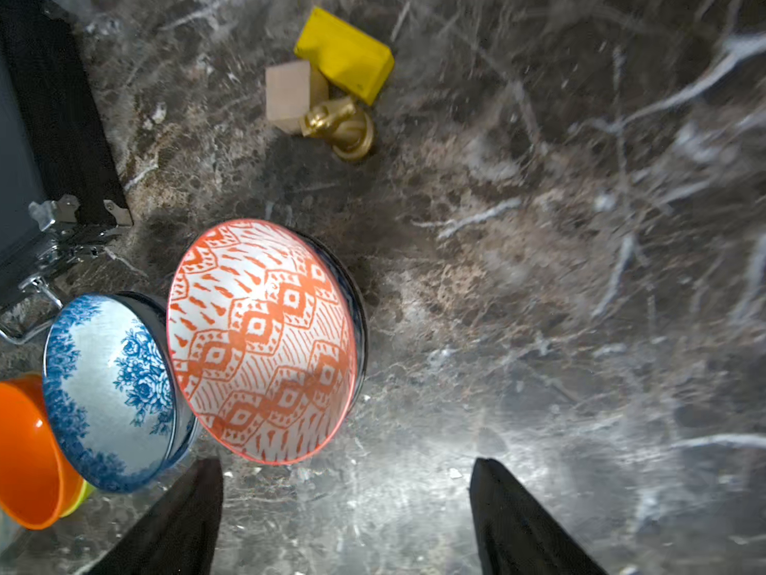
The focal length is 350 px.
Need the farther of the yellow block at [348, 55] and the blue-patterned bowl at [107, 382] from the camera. the blue-patterned bowl
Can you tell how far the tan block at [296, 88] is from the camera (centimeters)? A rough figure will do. 21cm
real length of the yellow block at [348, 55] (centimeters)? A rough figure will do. 6cm
